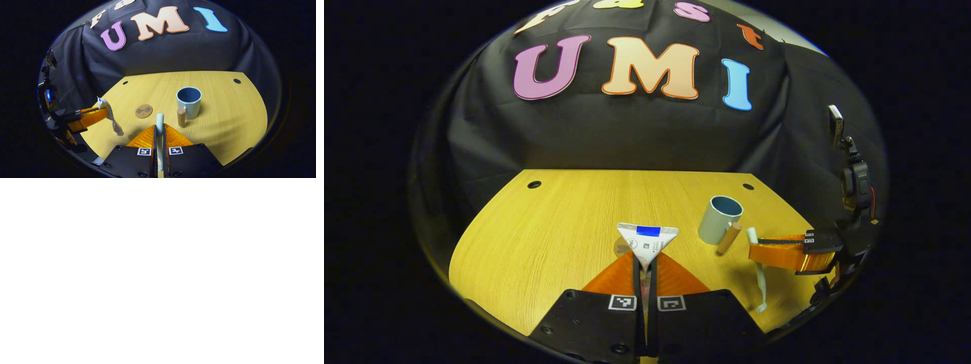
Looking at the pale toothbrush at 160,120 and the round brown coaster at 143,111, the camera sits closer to the pale toothbrush.
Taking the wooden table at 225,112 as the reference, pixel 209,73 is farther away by 26 cm.
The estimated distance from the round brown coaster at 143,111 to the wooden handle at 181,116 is 20 cm.
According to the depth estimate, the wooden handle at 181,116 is 19 cm from the camera.
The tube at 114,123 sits 18 cm from the camera.
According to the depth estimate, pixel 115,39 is 47 cm from the camera.
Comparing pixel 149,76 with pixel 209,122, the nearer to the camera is pixel 209,122.
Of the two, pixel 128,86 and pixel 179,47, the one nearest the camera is pixel 179,47.
